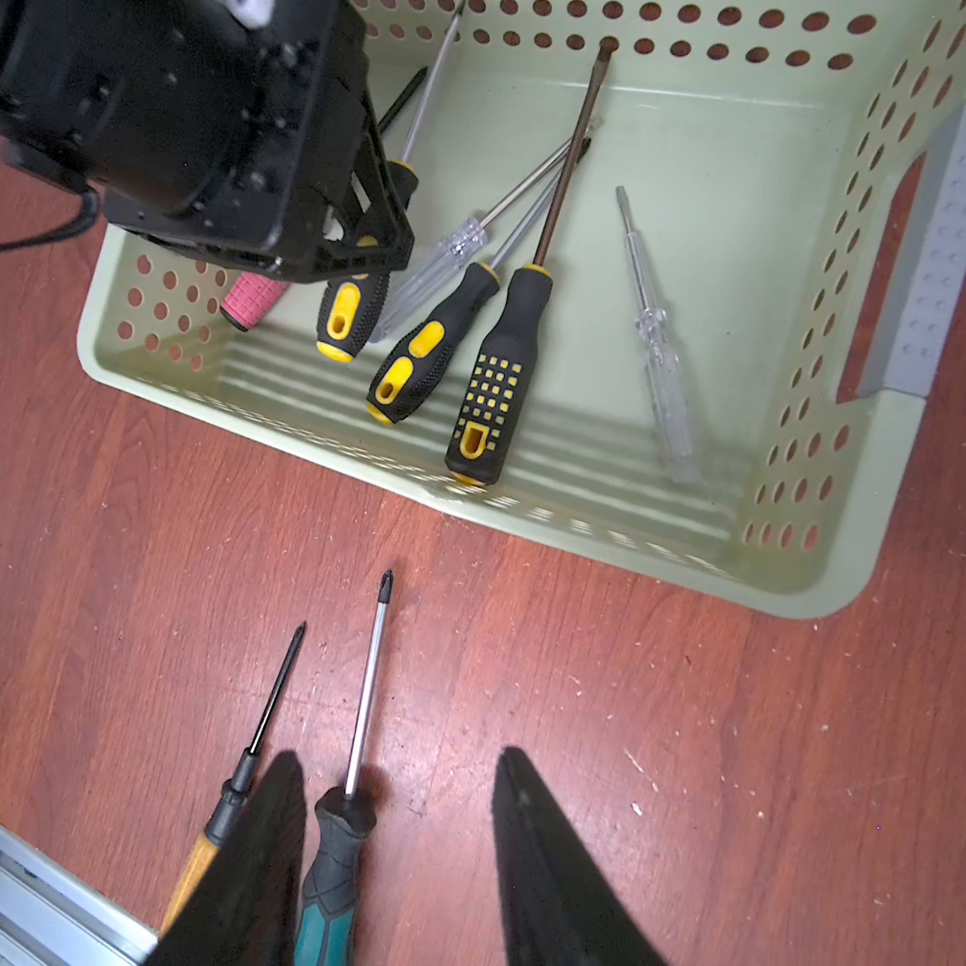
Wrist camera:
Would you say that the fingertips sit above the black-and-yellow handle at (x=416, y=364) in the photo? no
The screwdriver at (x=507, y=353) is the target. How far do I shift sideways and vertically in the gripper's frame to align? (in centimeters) 4.1 centimeters to the right / 2.7 centimeters up
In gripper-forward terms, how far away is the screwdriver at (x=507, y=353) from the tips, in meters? around 0.172 meters
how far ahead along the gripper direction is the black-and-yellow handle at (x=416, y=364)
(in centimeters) around 18.4 centimeters
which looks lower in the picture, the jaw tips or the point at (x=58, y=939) the point at (x=58, y=939)
